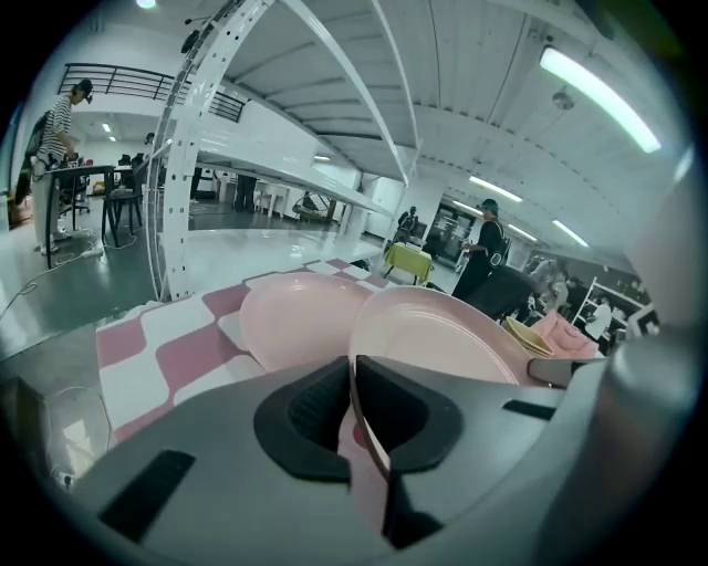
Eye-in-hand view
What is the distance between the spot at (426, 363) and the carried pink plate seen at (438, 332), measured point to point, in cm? 4.9 cm
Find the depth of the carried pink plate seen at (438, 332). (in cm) 18.6 cm
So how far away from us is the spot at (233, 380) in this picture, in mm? 126 mm
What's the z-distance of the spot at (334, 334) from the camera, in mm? 231 mm
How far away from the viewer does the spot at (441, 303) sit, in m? 0.208 m
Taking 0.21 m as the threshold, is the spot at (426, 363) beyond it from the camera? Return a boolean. false
